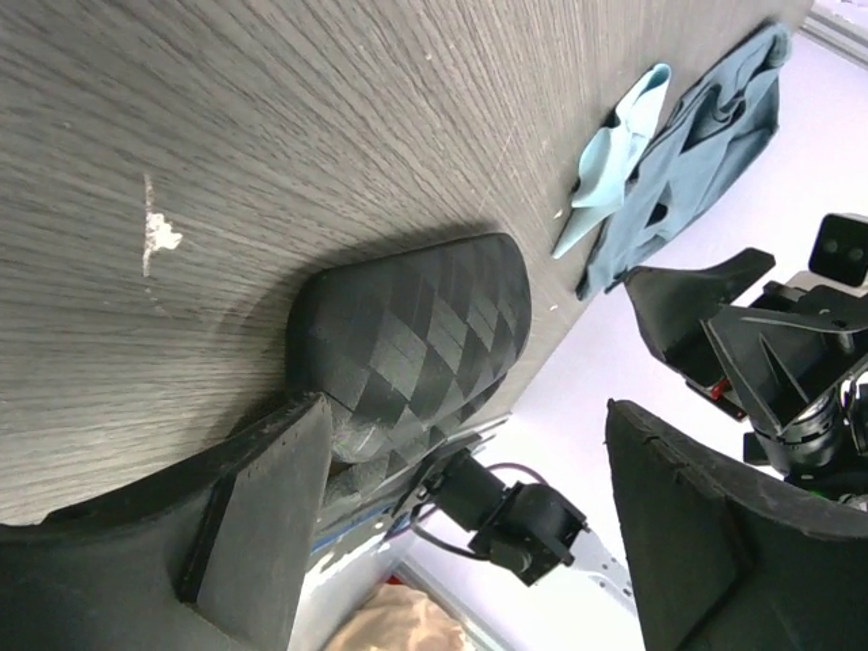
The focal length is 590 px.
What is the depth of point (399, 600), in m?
0.80
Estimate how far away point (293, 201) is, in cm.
14.0
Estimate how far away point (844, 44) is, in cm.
82.1
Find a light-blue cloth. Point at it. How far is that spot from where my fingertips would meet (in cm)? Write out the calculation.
Where the fingertips would meet: at (466, 399), depth ≈ 14.9 cm
Light-blue cloth: at (617, 145), depth ≈ 32.2 cm
Ahead = object depth - fingertip depth = 32.2 - 14.9 = 17.3 cm
Right of the fingertips ≈ 8.1 cm
Down from the fingertips ≈ -11.9 cm
Distance = √(ahead² + right² + down²) = √(17.3² + 8.1² + (-11.9)²) = 22.5 cm
